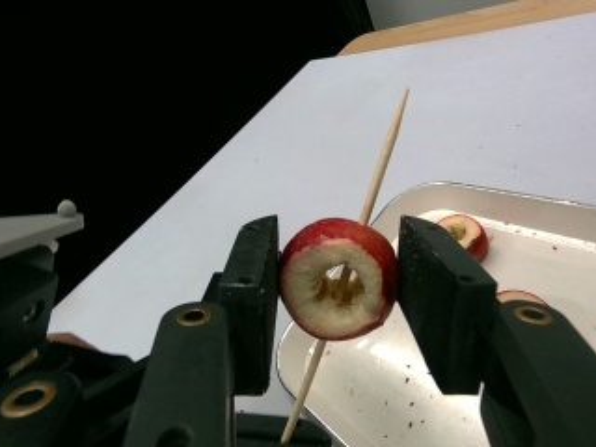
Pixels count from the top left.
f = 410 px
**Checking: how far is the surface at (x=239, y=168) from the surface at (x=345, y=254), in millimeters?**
400

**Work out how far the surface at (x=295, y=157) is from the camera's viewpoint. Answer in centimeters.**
41

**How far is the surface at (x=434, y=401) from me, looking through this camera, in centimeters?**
18

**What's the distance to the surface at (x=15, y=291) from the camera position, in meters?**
0.12

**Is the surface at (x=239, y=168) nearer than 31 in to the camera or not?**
Yes

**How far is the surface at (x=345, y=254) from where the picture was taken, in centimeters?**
8

